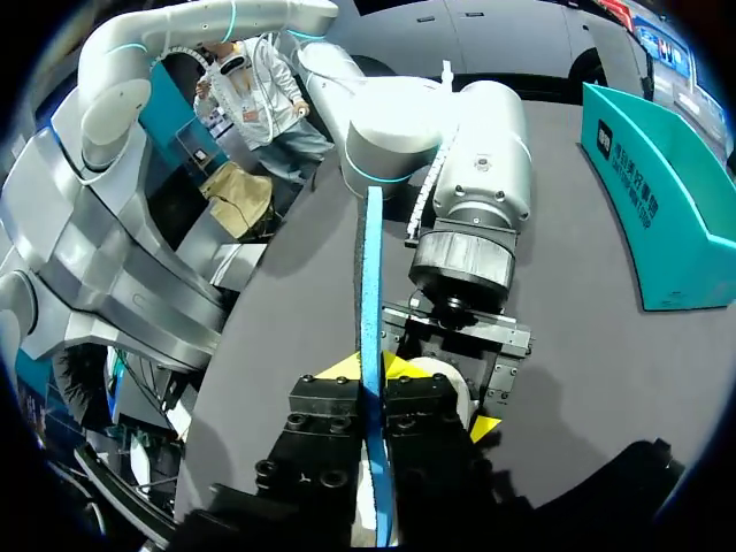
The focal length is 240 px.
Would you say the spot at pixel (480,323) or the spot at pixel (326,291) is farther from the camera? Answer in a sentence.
The spot at pixel (326,291) is further away.

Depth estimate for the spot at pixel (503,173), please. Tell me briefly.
Maybe 17.3 cm.

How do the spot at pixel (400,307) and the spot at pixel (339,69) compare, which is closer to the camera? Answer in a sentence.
The spot at pixel (400,307) is nearer the lens.

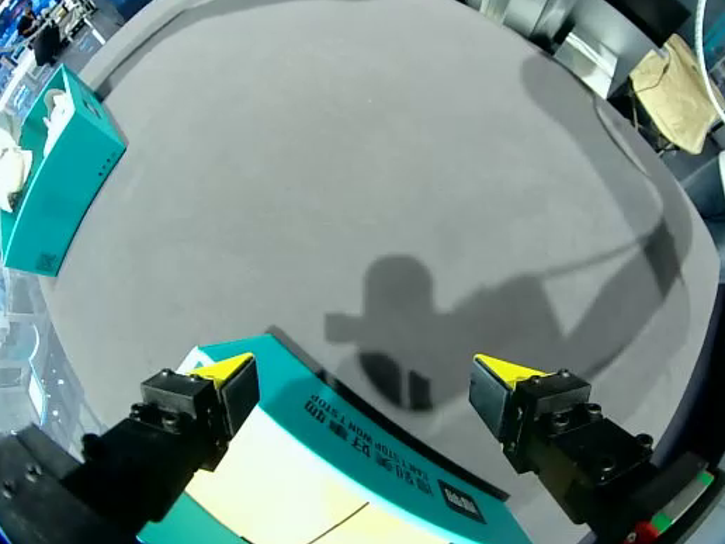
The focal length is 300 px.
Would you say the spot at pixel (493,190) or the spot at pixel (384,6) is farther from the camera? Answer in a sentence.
The spot at pixel (384,6) is further away.

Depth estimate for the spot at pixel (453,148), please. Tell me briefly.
Maybe 32.5 cm.

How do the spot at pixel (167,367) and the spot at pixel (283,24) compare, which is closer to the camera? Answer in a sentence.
The spot at pixel (167,367) is nearer the lens.

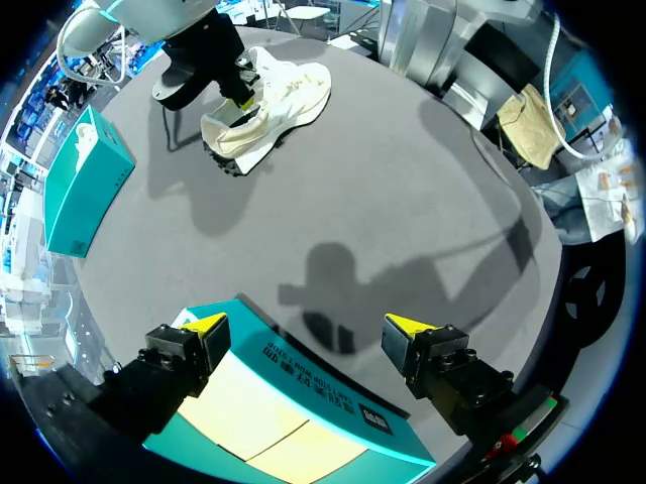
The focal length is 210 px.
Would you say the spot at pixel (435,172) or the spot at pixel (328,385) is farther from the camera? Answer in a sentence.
The spot at pixel (435,172) is further away.

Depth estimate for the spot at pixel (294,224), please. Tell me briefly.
Maybe 32.1 cm.

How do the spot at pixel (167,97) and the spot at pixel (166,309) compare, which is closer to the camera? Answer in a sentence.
The spot at pixel (167,97) is nearer the lens.

